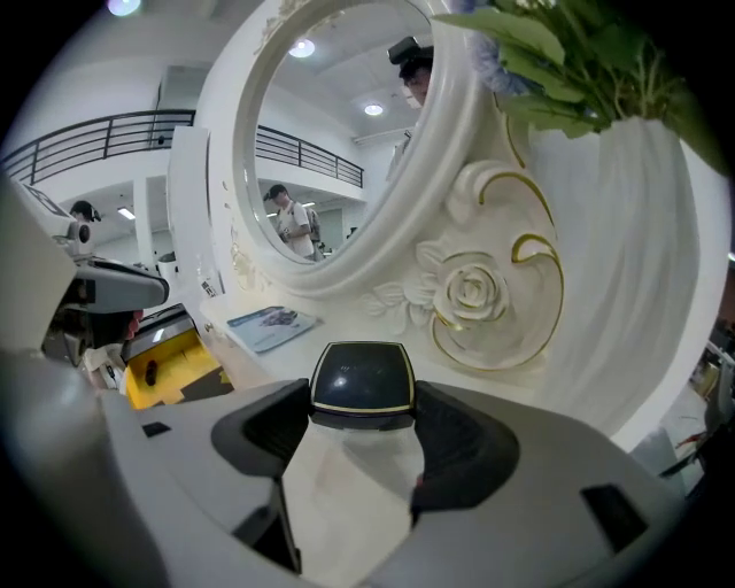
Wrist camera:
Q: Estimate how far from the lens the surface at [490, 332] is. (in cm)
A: Somewhere near 13.5 cm.
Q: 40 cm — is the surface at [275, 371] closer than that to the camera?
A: Yes.
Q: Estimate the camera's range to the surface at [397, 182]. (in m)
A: 0.135 m.
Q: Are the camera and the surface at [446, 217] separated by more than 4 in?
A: Yes.
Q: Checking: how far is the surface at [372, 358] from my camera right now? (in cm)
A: Around 10.8 cm.
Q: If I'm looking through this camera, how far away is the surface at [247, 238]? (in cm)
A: Close to 33.0 cm.
